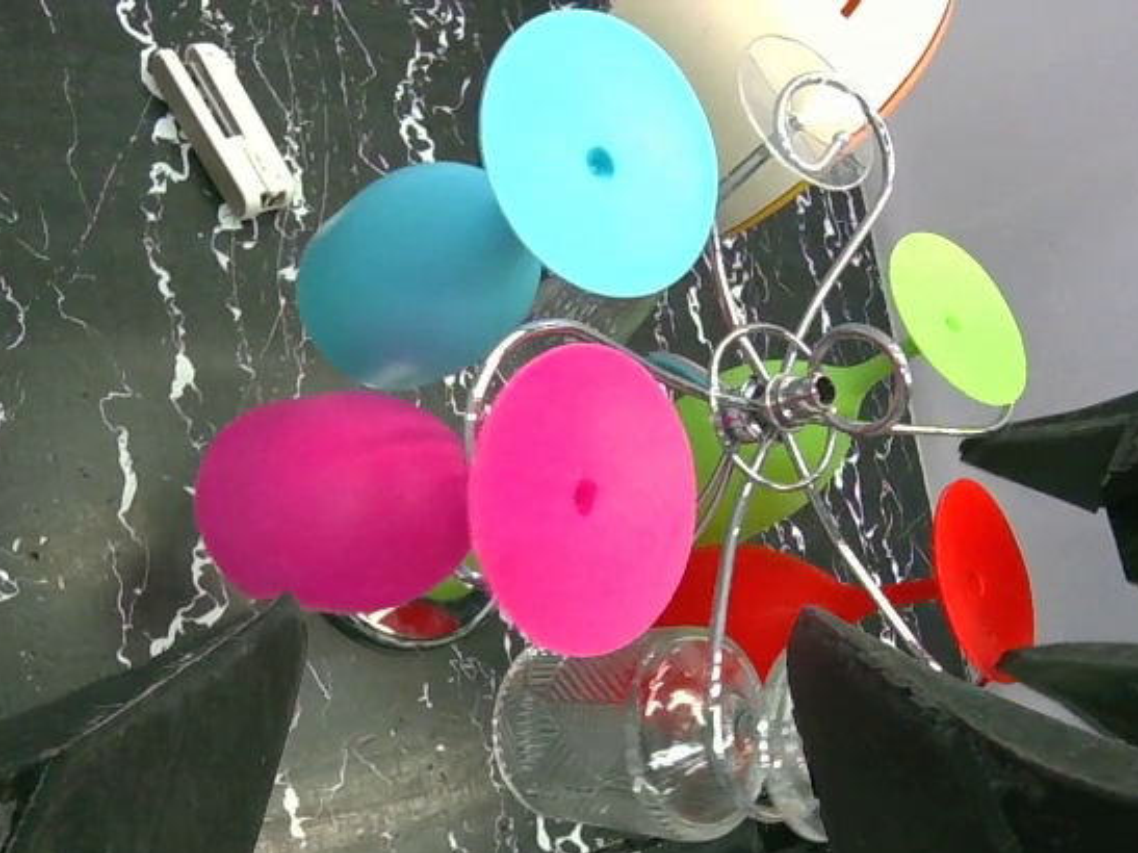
the small white clip width across = 43 millimetres
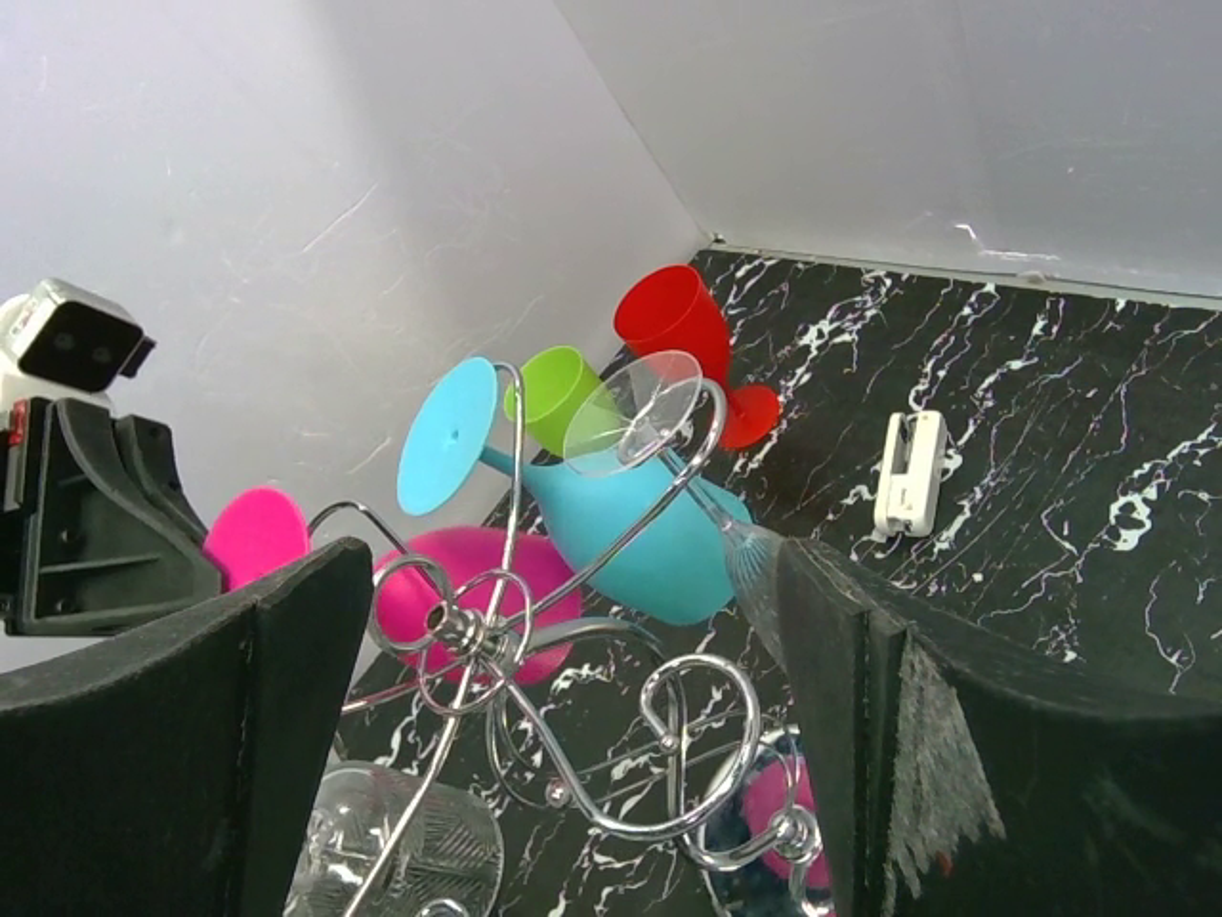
the small white plastic clip width across = 43 millimetres
